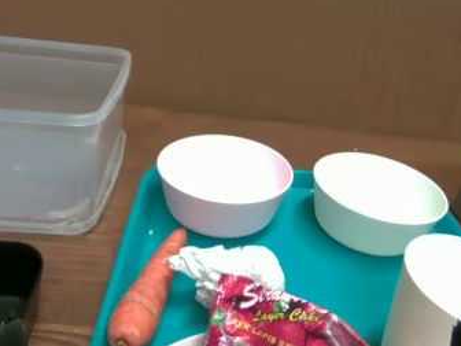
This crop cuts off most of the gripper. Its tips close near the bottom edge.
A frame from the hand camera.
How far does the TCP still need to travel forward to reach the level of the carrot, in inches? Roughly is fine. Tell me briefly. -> About 6 inches, forward only.
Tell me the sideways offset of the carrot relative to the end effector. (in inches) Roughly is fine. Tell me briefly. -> I'd say 2 inches left.
